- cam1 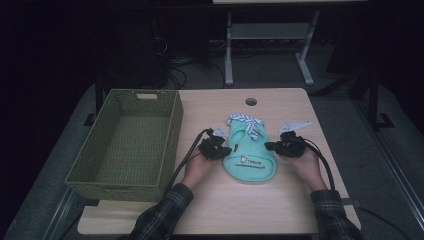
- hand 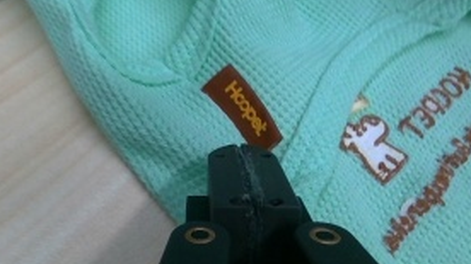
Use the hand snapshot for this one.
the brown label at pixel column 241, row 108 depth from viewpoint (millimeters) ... 112
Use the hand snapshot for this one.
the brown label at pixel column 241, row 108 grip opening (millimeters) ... 10
